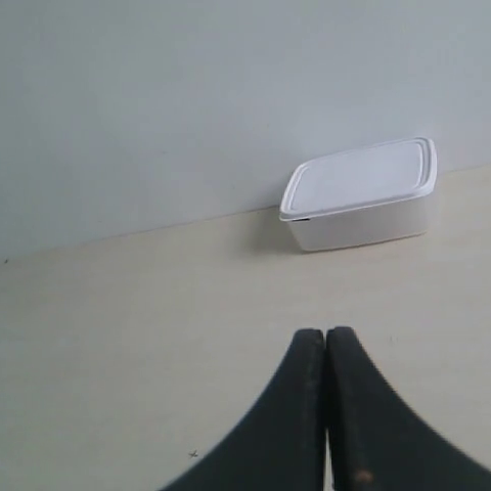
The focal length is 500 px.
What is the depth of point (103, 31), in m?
0.627
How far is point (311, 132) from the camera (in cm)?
66.7
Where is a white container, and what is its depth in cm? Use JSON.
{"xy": [361, 195], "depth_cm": 57.4}
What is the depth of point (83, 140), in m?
0.744
